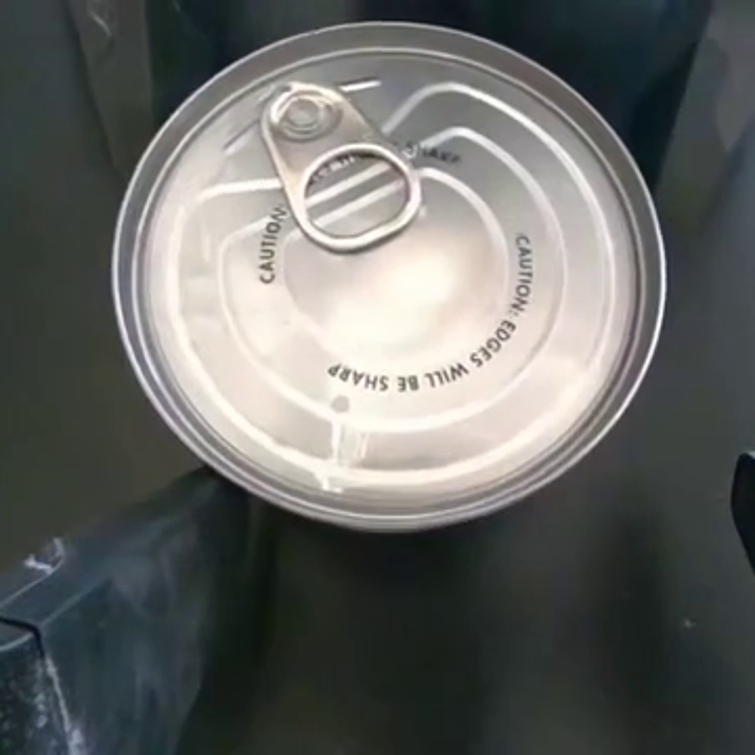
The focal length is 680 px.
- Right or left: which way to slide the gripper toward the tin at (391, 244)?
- left
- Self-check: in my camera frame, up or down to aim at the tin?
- up
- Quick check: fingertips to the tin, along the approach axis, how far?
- 0.3 inches
